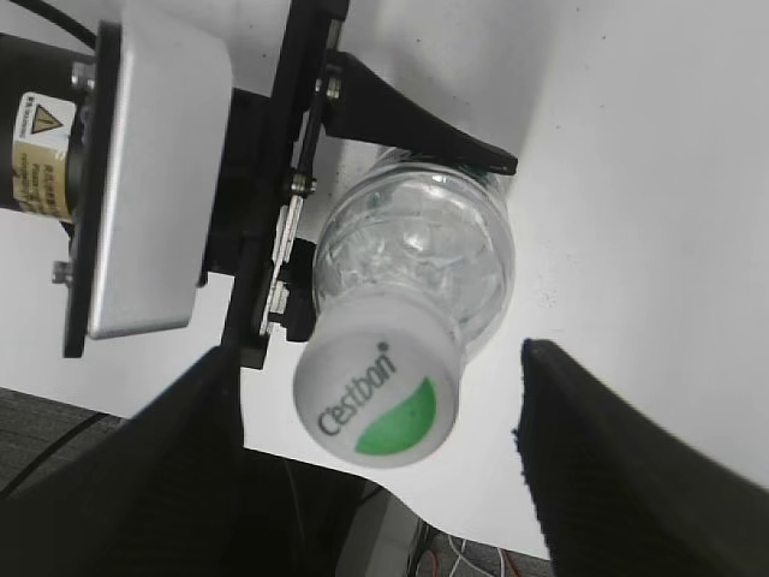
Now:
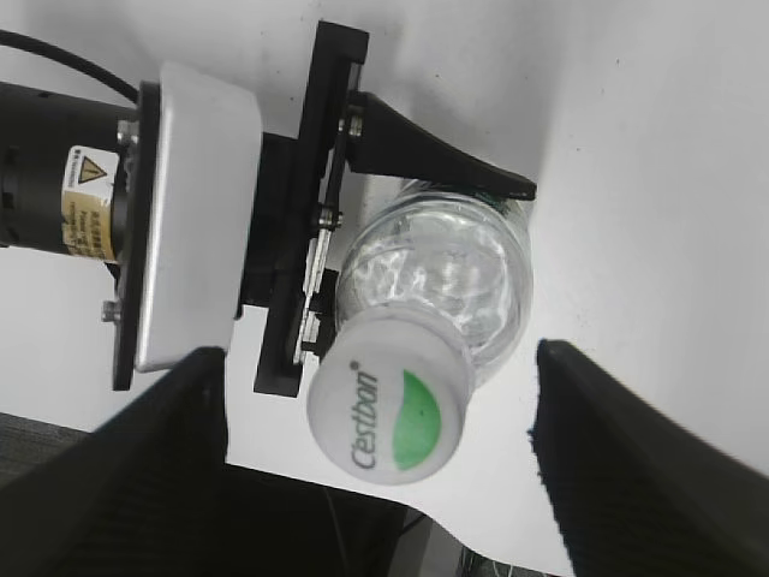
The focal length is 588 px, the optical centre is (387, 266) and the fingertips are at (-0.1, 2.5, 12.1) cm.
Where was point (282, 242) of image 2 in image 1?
[251, 207]
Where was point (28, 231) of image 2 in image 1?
out of view
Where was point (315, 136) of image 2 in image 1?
[289, 96]
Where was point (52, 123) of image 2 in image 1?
[4, 66]
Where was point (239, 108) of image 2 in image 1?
[208, 55]
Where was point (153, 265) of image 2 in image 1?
[108, 223]
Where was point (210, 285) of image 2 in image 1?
[172, 250]
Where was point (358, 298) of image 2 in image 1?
[341, 273]
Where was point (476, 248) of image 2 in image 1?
[460, 223]
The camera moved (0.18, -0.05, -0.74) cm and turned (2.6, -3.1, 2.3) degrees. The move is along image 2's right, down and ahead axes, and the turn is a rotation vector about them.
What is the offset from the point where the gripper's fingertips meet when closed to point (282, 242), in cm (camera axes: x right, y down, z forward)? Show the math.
Same point in image 1: (251, 207)
Lens distortion: small
Corrected for the turn = (251, 207) rotated by (-2.6, 3.1, -2.3) degrees = (283, 239)
Parallax in y = 239 − 242 = -3 px, too small to triangulate
Estimated depth ≈ 19.1 cm
Right of the camera = (x − centre x) × depth / focal length = (282 − 387) × 19.1 / 588 = -3.4 cm
Down from the camera = (y − centre y) × depth / focal length = (242 − 266) × 19.1 / 588 = -0.8 cm
From the fingertips = (right, down, depth) − fingertips = (-3.4, -0.8, 19.1) − (-0.1, 2.5, 12.1) = (-3.3, -3.3, 7.0) cm
Between the fingers? no
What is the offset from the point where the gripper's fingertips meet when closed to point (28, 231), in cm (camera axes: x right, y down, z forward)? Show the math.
Same point in image 1: out of view, so can't triangulate
Estimated depth ≈ 19.3 cm
Right of the camera ≈ -11.6 cm
Down from the camera ≈ -1.1 cm
From the fingertips = (right, down, depth) − fingertips = (-11.6, -1.1, 19.3) − (-0.1, 2.5, 12.1) = (-11.5, -3.6, 7.2) cm
Between the fingers? no
